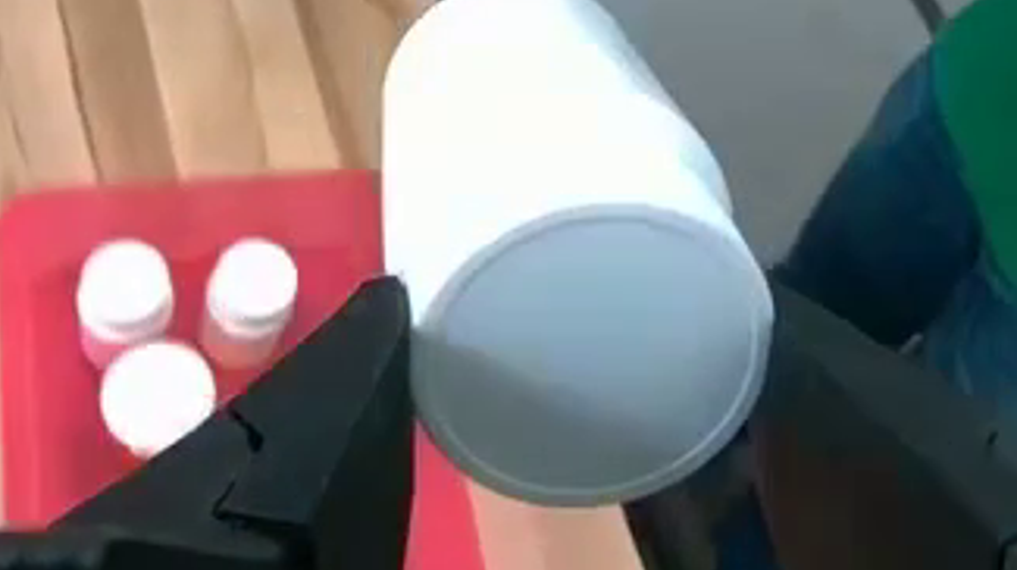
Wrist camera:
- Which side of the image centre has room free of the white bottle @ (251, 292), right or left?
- Right.
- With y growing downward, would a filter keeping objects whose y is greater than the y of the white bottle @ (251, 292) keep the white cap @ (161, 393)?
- Yes.
